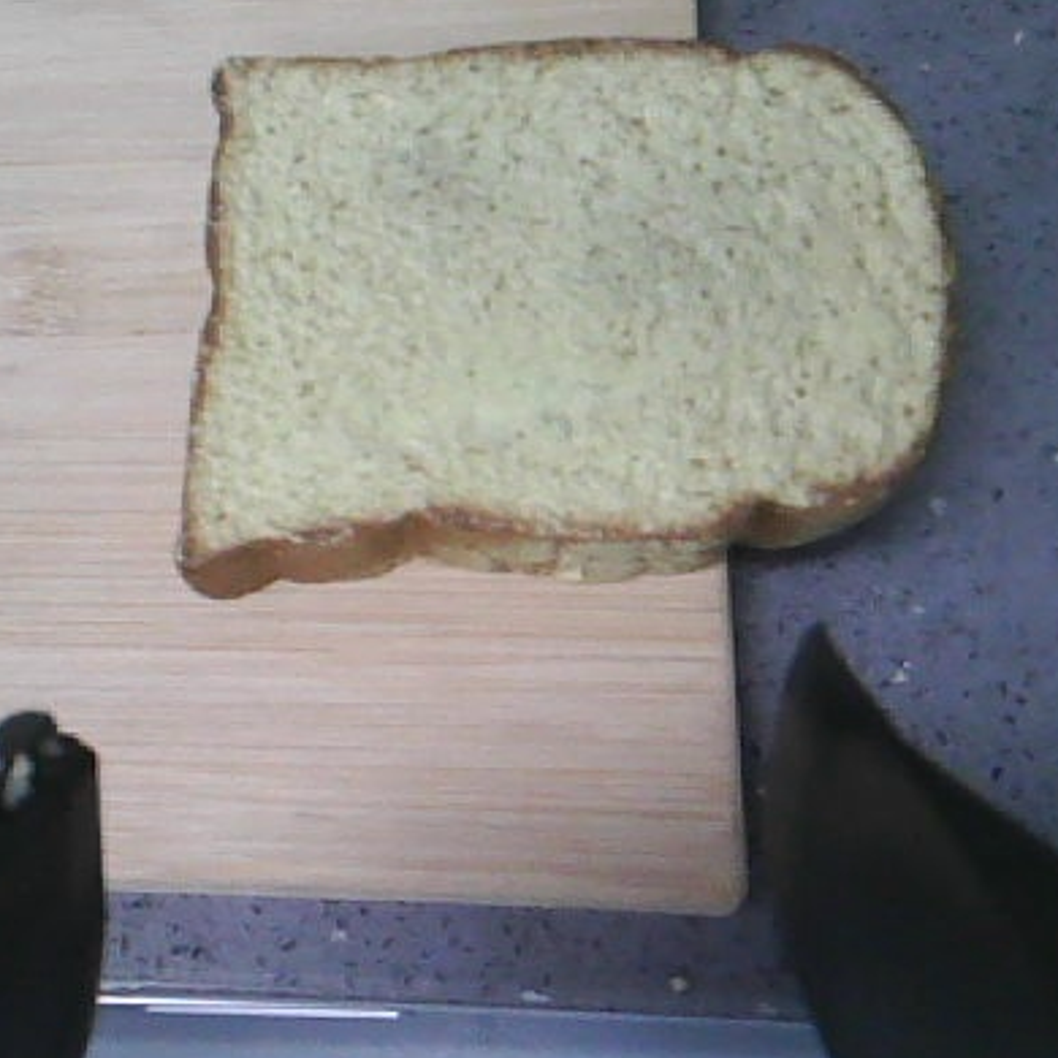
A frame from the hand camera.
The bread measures 13.9 centimeters across.
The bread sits 25.1 centimeters from the camera.
